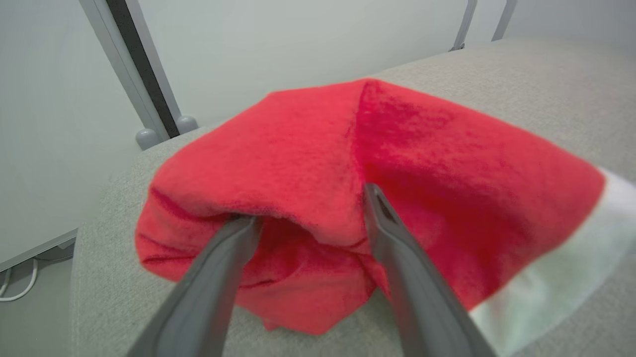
[request] Which is nearer to us in this shot, the spot at pixel <184, 37> or the spot at pixel <105, 243>?
[reply] The spot at pixel <105, 243>
[request] Is the spot at pixel <81, 93> or the spot at pixel <73, 196> the nearer one?
[reply] The spot at pixel <81, 93>
[request] Does the gap between the lens and the spot at pixel <575, 344> exceed 20 cm?
[reply] No
